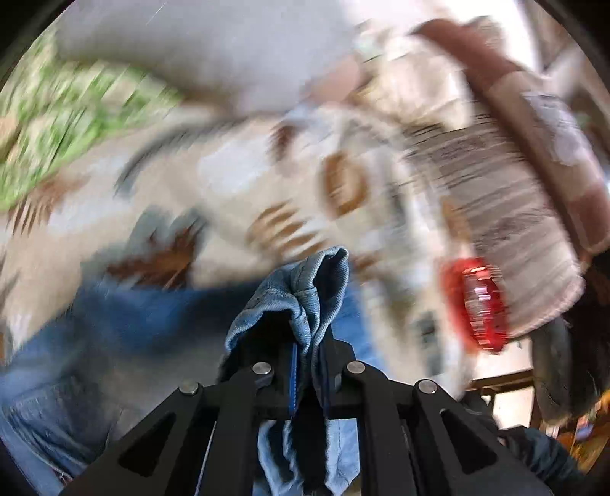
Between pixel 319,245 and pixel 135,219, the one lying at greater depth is pixel 319,245.
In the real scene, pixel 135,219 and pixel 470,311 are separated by 49 centimetres, point to point.
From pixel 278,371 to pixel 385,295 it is 23 centimetres.
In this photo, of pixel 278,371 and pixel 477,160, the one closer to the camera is pixel 278,371.
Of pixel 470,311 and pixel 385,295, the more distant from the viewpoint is pixel 470,311.
